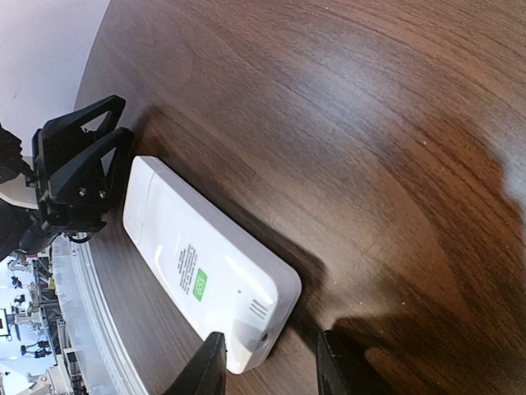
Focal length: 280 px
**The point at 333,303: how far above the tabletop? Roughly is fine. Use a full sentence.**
The point at 333,303 is 0 cm above the tabletop.

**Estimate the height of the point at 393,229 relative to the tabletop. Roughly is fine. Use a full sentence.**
Measured up from the tabletop, the point at 393,229 is at 0 cm.

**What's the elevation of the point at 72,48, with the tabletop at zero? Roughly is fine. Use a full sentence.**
The point at 72,48 is 4 cm above the tabletop.

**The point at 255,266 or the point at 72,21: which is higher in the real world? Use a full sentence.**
Of the point at 255,266 and the point at 72,21, the point at 72,21 is higher.

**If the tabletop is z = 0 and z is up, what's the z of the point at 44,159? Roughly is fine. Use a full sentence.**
Relative to the tabletop, the height of the point at 44,159 is 7 cm.

